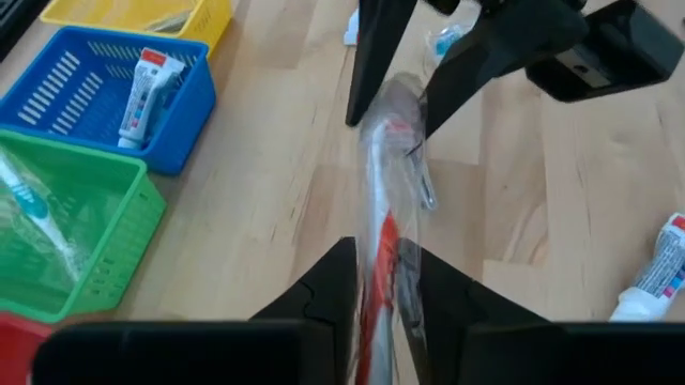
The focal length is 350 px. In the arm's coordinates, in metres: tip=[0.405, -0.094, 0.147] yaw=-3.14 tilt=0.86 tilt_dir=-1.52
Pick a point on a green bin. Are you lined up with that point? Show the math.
Green bin: pixel (105, 201)
Spot straight below the gripper: (373, 328)
Gap right in the picture: about -0.221 m
Gap up in the picture: about 0.100 m
Picture right, in the arm's axes = (cos(yaw), sin(yaw)) = (cos(-3.14), sin(-3.14)) = (-1.000, -0.002)
Picture up, in the arm's axes = (-sin(yaw), cos(yaw)) = (0.002, -1.000)
Move = gap right * picture right + gap up * picture up = -0.221 * (-1.000, -0.002) + 0.100 * (0.002, -1.000) = (0.221, -0.100) m
New position = tip + move = (0.405, -0.094) + (0.221, -0.100) = (0.626, -0.194) m
Distance to move = sqrt(0.221^2 + (-0.100)^2) = 0.243 m
Lined up (within 0.02 m)? 0.243 >= 0.02, so no
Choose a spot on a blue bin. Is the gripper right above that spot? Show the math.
Blue bin: pixel (62, 106)
Spot straight below the gripper: (373, 328)
Gap right in the picture: about -0.283 m
Gap up in the picture: about 0.193 m
Picture right, in the arm's axes = (cos(yaw), sin(yaw)) = (cos(-3.14), sin(-3.14)) = (-1.000, -0.002)
Picture up, in the arm's axes = (-sin(yaw), cos(yaw)) = (0.002, -1.000)
Move = gap right * picture right + gap up * picture up = -0.283 * (-1.000, -0.002) + 0.193 * (0.002, -1.000) = (0.283, -0.192) m
New position = tip + move = (0.405, -0.094) + (0.283, -0.192) = (0.688, -0.286) m
Distance to move = sqrt(0.283^2 + (-0.192)^2) = 0.342 m
Lined up (within 0.02 m)? 0.342 >= 0.02, so no
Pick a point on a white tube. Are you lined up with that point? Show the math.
White tube: pixel (645, 301)
Spot straight below the gripper: (373, 328)
Gap right in the picture: about 0.169 m
Gap up in the picture: about 0.010 m
Picture right, in the arm's axes = (cos(yaw), sin(yaw)) = (cos(-3.14), sin(-3.14)) = (-1.000, -0.002)
Picture up, in the arm's axes = (-sin(yaw), cos(yaw)) = (0.002, -1.000)
Move = gap right * picture right + gap up * picture up = 0.169 * (-1.000, -0.002) + 0.010 * (0.002, -1.000) = (-0.169, -0.010) m
New position = tip + move = (0.405, -0.094) + (-0.169, -0.010) = (0.236, -0.104) m
Distance to move = sqrt((-0.169)^2 + (-0.010)^2) = 0.169 m
Lined up (within 0.02 m)? 0.169 >= 0.02, so no
